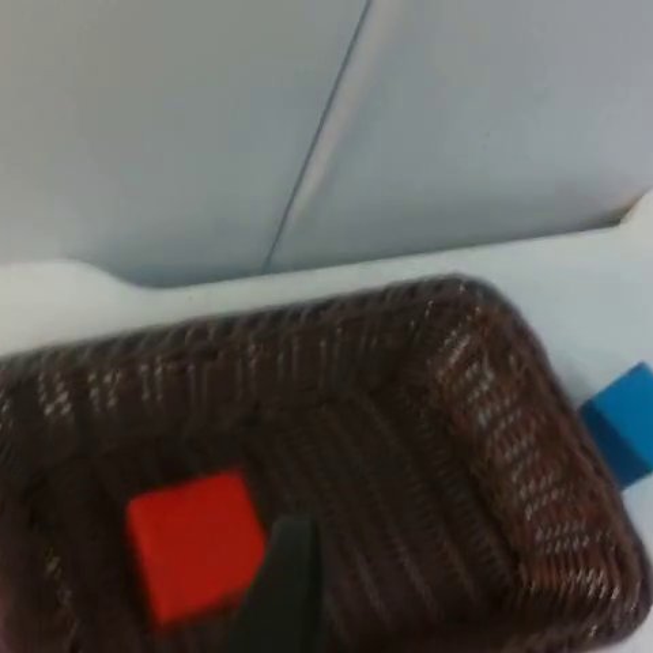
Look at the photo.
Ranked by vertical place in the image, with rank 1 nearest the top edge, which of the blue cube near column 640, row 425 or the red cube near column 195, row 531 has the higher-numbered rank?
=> The red cube.
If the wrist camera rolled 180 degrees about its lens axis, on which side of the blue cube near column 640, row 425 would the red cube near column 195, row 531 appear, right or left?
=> Right.
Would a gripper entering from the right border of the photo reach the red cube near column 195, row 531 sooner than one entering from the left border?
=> No.
